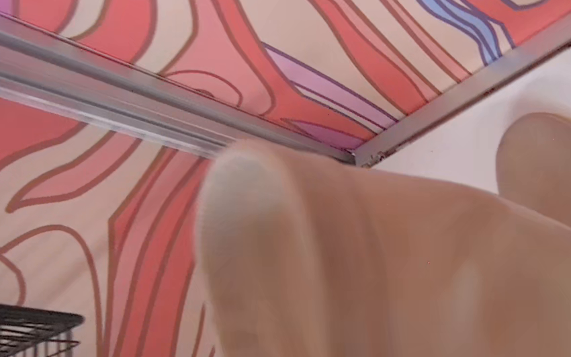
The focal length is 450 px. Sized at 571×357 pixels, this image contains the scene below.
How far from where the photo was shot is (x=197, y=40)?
0.381m

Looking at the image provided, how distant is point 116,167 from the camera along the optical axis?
39.9 cm

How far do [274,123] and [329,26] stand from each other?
0.126 meters

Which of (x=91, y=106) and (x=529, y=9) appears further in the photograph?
(x=91, y=106)

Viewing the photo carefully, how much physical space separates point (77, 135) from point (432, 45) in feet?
0.912

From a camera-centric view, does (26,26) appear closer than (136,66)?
Yes

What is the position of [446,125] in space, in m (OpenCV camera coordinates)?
(0.145, -0.046, 0.392)

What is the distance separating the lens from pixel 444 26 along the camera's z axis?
355mm

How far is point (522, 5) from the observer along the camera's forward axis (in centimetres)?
33.0

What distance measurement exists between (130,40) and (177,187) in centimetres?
10.8

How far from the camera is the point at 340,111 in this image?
0.452m

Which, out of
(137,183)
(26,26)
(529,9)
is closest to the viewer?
(529,9)

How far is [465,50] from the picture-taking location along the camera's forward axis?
37.3 cm

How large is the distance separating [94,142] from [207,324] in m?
0.154

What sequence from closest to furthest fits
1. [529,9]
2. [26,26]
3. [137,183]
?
[529,9] → [26,26] → [137,183]

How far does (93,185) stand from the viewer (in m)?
0.384

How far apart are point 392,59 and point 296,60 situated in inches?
3.13

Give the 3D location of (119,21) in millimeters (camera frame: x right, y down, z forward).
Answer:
(-105, -97, 369)

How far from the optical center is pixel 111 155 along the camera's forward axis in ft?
1.314

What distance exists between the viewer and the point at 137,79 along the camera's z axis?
15.88 inches

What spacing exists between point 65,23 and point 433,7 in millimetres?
255

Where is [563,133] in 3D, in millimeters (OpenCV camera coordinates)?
(198, -33, 292)
